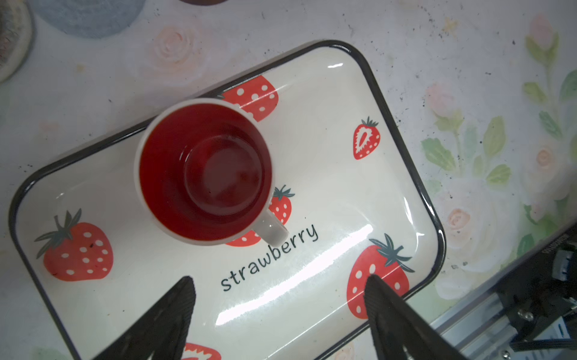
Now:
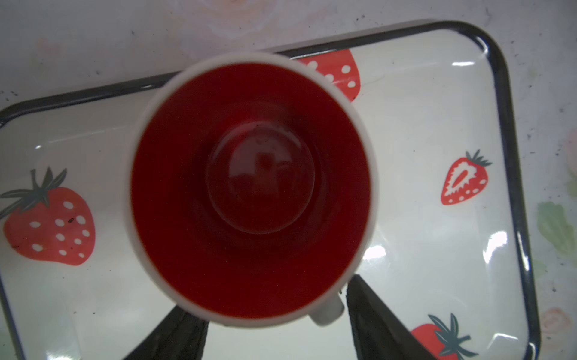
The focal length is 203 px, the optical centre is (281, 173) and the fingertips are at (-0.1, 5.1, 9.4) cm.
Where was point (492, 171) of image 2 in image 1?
[380, 128]
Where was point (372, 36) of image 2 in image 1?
[276, 62]
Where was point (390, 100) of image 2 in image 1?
[301, 99]
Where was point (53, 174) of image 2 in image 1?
[71, 215]
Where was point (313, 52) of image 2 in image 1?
[238, 82]
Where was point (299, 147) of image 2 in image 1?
[245, 147]
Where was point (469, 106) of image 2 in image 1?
[353, 90]
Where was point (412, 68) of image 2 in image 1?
[309, 76]
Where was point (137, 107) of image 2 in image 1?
[129, 149]
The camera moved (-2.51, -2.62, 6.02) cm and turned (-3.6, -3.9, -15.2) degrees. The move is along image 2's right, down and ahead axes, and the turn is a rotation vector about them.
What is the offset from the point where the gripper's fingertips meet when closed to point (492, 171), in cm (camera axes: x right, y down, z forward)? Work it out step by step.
Match in image 1: (380, 128)
Lens distortion: small
With the camera's turn undone = (380, 128) rotated by (3.6, 3.9, 15.2) degrees = (410, 144)
Parallax in x = 410 - 492 = -82 px
Pixels from centre = 410 - 281 = 129 px
Depth = (focal length * move right - pixels from centre * move ahead) / parallax = (203 * (-2.51) - 129 * 6.02) / (-82) = (-509.53 - 776.58) / (-82) = -1286.11 / (-82) = 15.7 cm
Right of the camera = (x - centre x) * depth / focal length = (492 - 281) * 15.7 / 203 = 16.3 cm
Down from the camera = (y - centre y) * depth / focal length = (171 - 173) * 15.7 / 203 = -0.2 cm
Offset = (right, down, depth) - fingertips = (16.3, -0.2, 15.7) - (-0.1, 5.1, 9.4) = (16.4, -5.3, 6.3) cm
If I closed now, would that point be between the fingertips? no
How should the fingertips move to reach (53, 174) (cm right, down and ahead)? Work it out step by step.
Match in image 1: (71, 215)
Lens distortion: small
With the camera's turn undone = (71, 215) rotated by (3.6, 3.9, 15.2) degrees = (96, 149)
Parallax in x = 96 - 53 = 43 px
Pixels from centre = 96 - 281 = -185 px
Depth = (focal length * move right - pixels from centre * move ahead) / parallax = (203 * (-2.51) - (-185) * 6.02) / 43 = (-509.53 - (-1113.7)) / 43 = 604.17 / 43 = 14.1 cm
Right of the camera = (x - centre x) * depth / focal length = (53 - 281) * 14.1 / 203 = -15.8 cm
Down from the camera = (y - centre y) * depth / focal length = (174 - 173) * 14.1 / 203 = 0.1 cm
Offset = (right, down, depth) - fingertips = (-15.8, 0.1, 14.1) - (-0.1, 5.1, 9.4) = (-15.7, -5.0, 4.7) cm
If I closed now, would that point be between the fingertips? no
